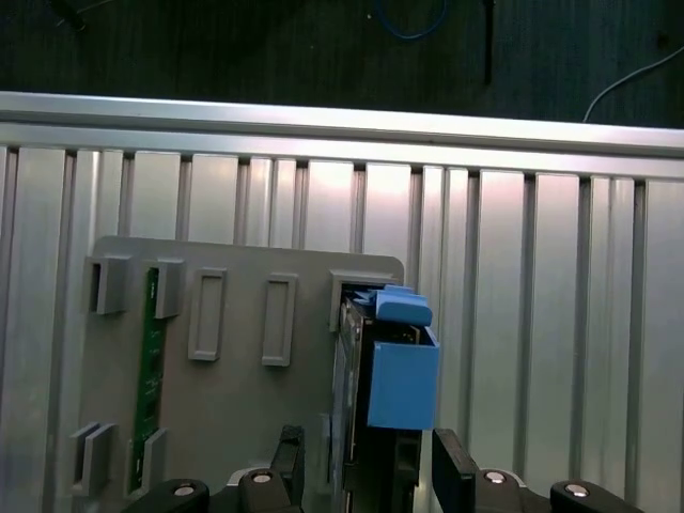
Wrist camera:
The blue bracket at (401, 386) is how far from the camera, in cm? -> Looking through the camera, the blue bracket at (401, 386) is about 12.9 cm away.
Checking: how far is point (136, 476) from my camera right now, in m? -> The range from the camera to point (136, 476) is 0.252 m.
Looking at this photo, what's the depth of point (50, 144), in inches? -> Measured from the camera, point (50, 144) is 11.2 in away.
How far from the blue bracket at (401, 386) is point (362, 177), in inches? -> Taking depth into account, point (362, 177) and the blue bracket at (401, 386) are 7.5 in apart.
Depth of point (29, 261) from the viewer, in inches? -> Point (29, 261) sits 11.1 in from the camera.
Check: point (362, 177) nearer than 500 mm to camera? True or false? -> true
